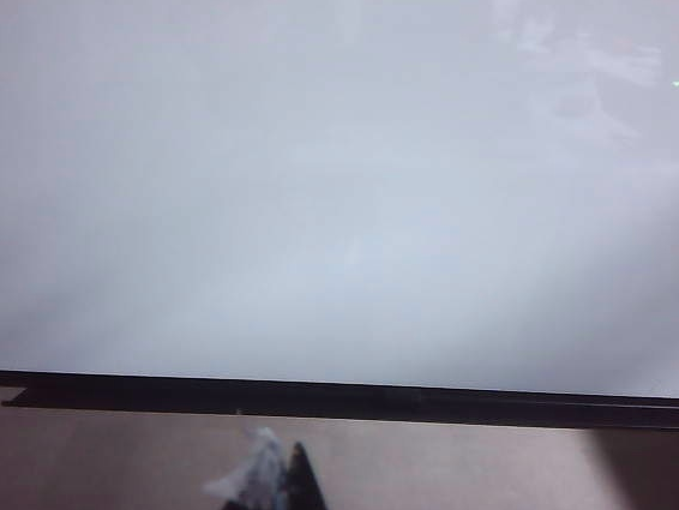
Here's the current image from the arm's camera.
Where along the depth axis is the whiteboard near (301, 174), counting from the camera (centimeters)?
approximately 38.8 centimetres

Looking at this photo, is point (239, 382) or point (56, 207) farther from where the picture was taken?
point (239, 382)

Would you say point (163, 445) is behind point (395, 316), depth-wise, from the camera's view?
yes

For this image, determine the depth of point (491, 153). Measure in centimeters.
approximately 37.5 centimetres

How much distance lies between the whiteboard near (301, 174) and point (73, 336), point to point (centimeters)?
approximately 24.1 centimetres

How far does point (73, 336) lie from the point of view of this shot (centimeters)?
approximately 45.6 centimetres

